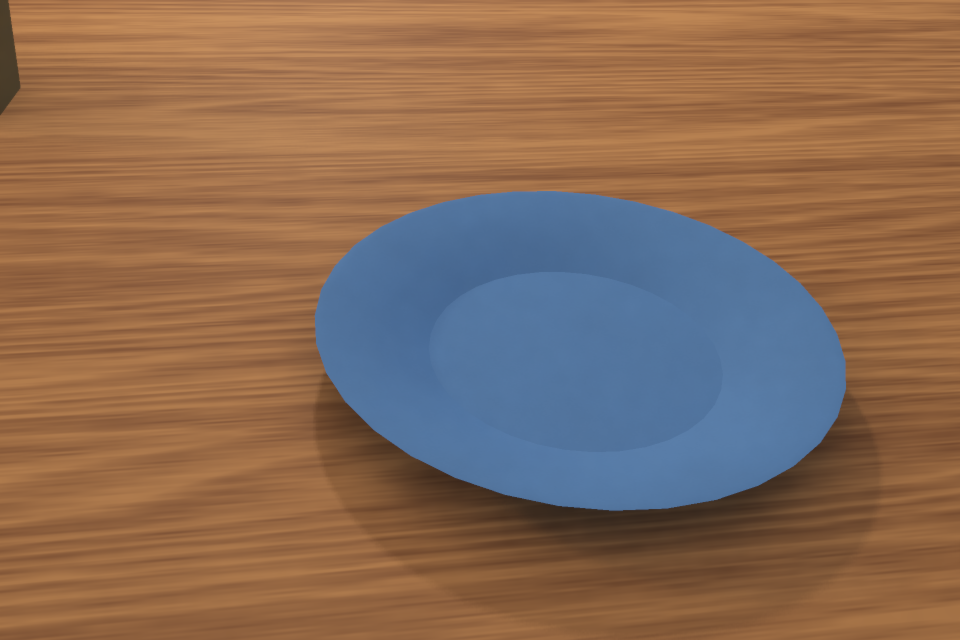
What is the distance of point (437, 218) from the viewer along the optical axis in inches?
19.74

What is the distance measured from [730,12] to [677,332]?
0.323m

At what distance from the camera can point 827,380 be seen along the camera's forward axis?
1.430 feet

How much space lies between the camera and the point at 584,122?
61.0 cm

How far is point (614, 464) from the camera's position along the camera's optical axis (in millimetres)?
403

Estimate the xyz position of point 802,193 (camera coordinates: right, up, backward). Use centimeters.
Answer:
(14.0, 5.5, -57.0)

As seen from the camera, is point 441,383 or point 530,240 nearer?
point 441,383

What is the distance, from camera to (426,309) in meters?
0.468

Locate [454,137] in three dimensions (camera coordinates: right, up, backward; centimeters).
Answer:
(-1.1, 8.2, -58.8)

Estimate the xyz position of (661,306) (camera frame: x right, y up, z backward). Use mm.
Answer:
(67, 5, -484)

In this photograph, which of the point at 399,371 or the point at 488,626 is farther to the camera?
the point at 399,371

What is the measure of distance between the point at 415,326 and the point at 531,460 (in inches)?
3.19

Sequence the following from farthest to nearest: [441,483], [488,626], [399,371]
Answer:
1. [399,371]
2. [441,483]
3. [488,626]

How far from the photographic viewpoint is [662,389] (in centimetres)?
44.4

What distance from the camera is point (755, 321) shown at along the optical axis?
46.9 cm

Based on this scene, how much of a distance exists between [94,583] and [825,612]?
205mm

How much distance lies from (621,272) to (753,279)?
0.049 meters

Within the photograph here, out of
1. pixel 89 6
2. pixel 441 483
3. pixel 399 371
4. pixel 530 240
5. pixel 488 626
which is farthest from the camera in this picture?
pixel 89 6

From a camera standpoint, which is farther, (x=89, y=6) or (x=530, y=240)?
(x=89, y=6)

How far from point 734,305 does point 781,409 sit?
6.2cm

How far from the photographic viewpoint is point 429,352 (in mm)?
451

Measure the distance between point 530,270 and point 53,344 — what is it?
0.571ft

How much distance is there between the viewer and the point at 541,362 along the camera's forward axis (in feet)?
1.481
